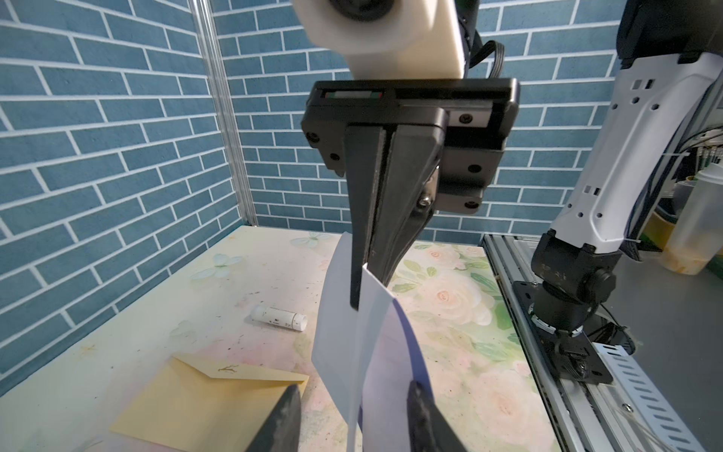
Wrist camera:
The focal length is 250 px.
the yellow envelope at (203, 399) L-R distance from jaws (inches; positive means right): -7.7
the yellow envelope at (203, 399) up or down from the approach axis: down
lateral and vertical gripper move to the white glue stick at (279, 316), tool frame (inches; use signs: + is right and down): (-4.7, 8.0)
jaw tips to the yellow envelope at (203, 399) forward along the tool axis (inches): 6.2
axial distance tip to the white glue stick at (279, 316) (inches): 10.9
